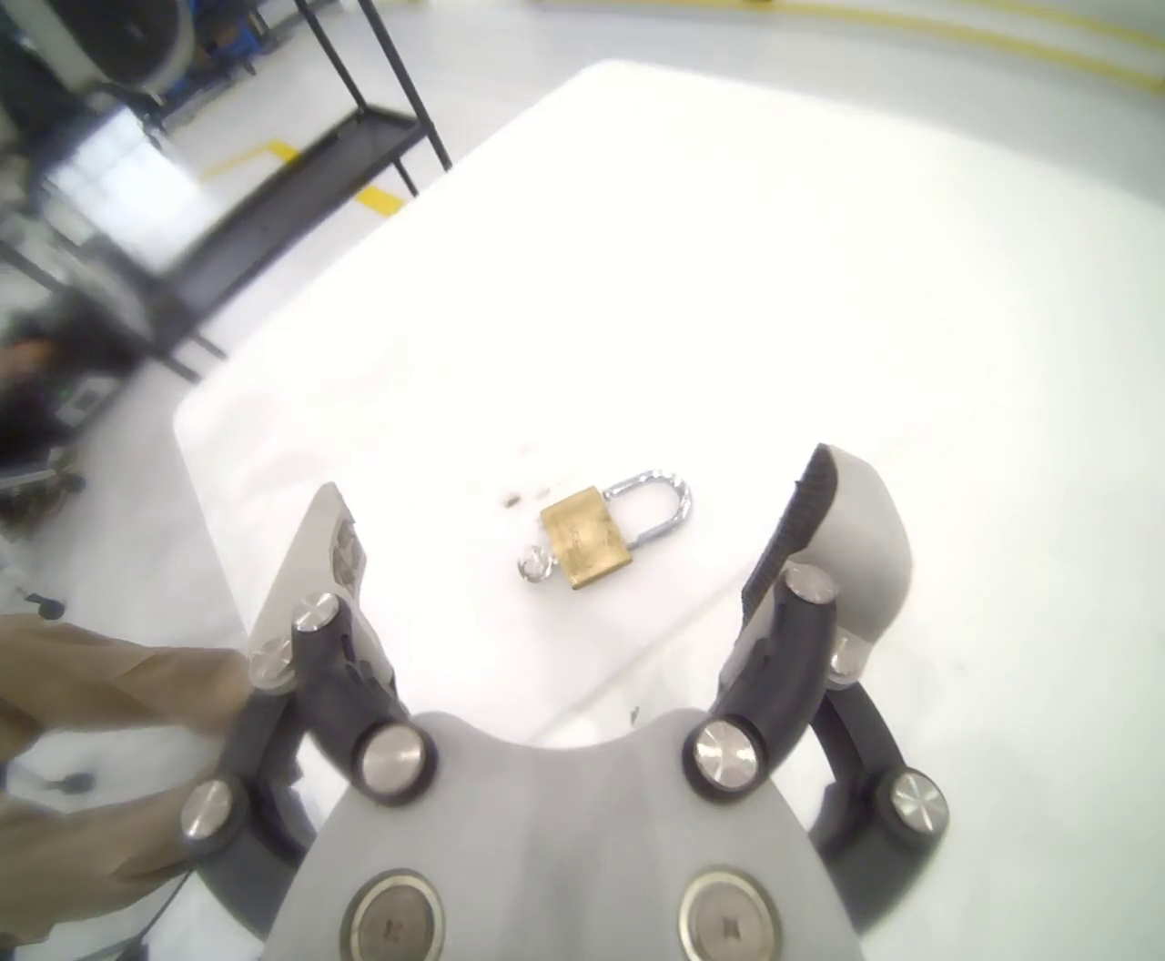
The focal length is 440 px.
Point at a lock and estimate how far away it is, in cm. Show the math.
Pixel: (588, 545)
Edge pixels: (519, 570), (687, 484)
Apparent size = sqrt((687 - 519)**2 + (570 - 484)**2) = 189 px
Physical size ~ 10.2 cm
Distance from the camera = focal length * physical size / apparent size = 440 * 10.2 / 189 = 23.7 cm
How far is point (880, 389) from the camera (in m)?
0.230
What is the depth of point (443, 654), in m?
0.230
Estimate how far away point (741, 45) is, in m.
1.478
